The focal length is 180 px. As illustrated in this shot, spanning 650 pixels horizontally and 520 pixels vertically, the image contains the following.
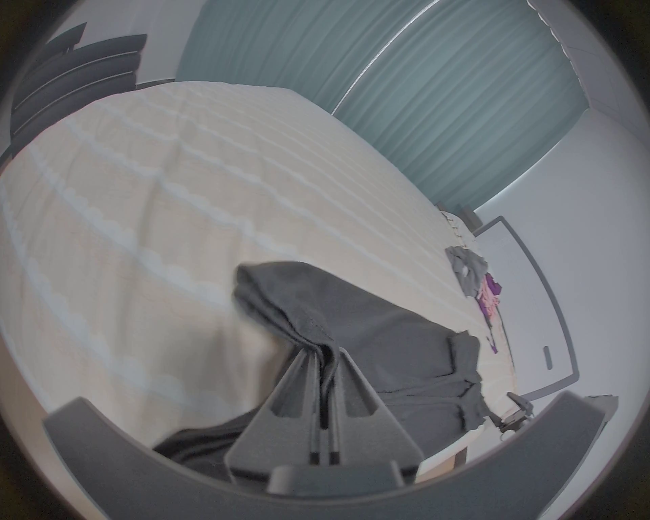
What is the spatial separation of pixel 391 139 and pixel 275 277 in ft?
5.291

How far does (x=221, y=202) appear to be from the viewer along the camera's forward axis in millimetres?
169

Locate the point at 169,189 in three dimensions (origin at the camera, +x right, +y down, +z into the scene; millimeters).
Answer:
(-158, -73, 136)

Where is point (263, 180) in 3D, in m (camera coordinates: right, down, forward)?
(-0.085, -0.112, 0.225)

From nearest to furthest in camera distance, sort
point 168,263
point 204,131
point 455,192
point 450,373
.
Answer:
point 168,263, point 204,131, point 450,373, point 455,192

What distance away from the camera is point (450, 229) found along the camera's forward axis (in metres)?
1.139

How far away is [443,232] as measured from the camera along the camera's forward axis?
87.3 cm

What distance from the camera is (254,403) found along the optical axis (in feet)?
0.331

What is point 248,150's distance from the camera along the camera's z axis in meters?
0.242

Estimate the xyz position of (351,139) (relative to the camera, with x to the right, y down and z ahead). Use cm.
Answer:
(14.2, -62.1, 78.6)

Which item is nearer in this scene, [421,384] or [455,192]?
[421,384]

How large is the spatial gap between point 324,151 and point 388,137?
1.195 meters

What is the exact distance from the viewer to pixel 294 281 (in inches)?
6.08

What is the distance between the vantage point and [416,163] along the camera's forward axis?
52.51 inches

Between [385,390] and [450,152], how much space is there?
1817 mm

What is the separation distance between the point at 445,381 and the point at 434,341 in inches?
2.91

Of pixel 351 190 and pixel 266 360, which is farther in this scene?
pixel 351 190

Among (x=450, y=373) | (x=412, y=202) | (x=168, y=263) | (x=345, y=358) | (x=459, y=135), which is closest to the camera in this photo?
(x=345, y=358)

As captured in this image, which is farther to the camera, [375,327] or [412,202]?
[412,202]

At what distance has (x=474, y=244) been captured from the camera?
102.8 cm

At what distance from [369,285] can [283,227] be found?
139 mm

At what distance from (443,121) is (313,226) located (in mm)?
1645

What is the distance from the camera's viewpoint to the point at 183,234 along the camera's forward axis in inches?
5.12
